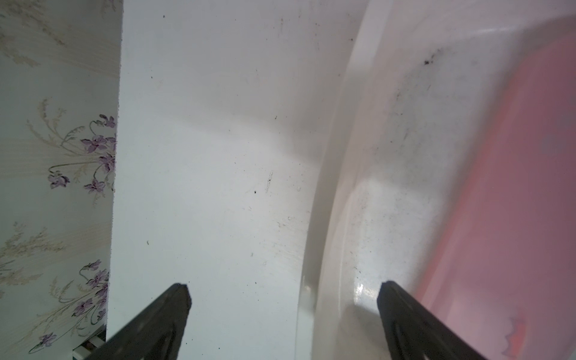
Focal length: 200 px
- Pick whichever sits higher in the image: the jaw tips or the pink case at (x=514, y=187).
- the pink case at (x=514, y=187)
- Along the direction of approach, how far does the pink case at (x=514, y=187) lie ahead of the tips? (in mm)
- 49 millimetres
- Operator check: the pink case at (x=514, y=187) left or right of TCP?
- right
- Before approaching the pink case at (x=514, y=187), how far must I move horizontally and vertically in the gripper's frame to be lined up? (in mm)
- right by 145 millimetres, up by 25 millimetres
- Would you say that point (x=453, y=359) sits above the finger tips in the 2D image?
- no
